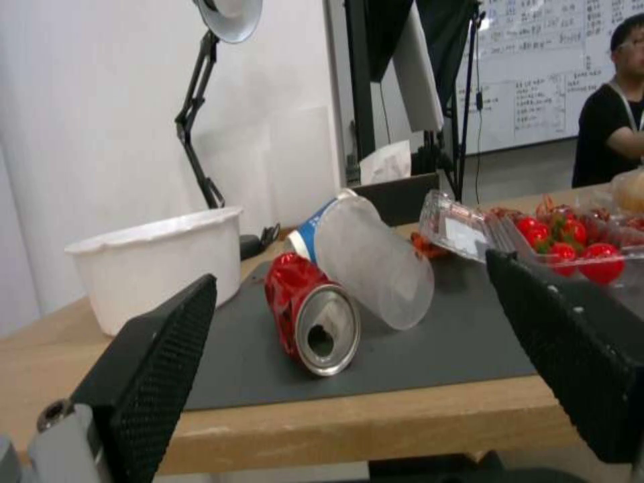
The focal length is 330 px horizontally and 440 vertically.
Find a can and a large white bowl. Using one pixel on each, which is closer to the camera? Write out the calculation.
Can: pixel (316, 316), depth ≈ 24.7 cm
Large white bowl: pixel (135, 267), depth ≈ 36.3 cm
Comparison: 24.7 < 36.3
Closer: can
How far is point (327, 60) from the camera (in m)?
0.797
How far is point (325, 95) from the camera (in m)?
0.809
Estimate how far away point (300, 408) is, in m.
0.222
